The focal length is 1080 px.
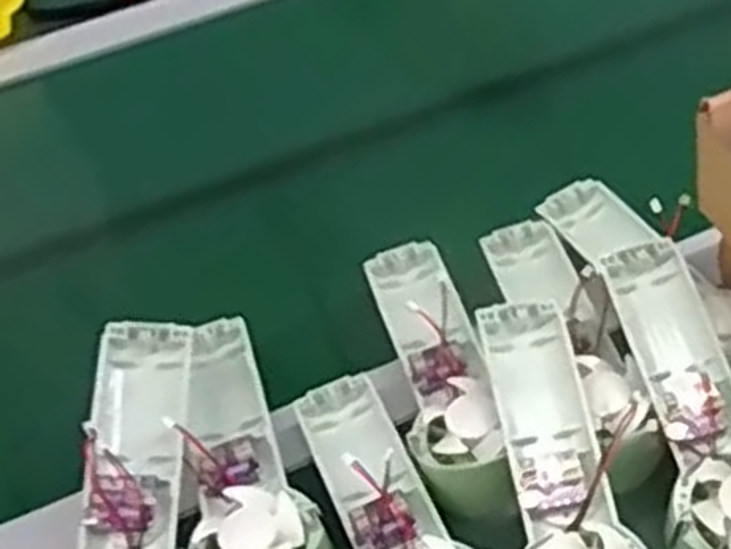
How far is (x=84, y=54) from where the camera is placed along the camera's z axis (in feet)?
2.92

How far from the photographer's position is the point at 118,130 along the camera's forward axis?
2.917 ft

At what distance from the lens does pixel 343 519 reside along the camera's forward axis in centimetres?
51.5

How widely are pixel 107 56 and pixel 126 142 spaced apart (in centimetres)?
6.5

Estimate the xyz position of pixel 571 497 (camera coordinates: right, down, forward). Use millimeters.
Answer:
(94, 102, 475)

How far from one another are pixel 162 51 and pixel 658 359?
0.53 meters

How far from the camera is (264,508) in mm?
499

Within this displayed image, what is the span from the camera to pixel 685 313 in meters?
0.52

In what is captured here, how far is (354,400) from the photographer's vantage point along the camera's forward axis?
568 millimetres

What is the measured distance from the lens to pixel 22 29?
895 mm

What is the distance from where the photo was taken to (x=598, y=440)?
19.13 inches

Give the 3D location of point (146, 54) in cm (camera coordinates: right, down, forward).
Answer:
(-16.1, -16.4, 89.3)

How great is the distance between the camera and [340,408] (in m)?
0.57

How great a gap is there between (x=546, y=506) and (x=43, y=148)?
0.56 metres

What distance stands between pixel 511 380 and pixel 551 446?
0.127 ft

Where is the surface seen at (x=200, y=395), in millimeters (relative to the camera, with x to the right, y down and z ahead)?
(-83, 66, 583)
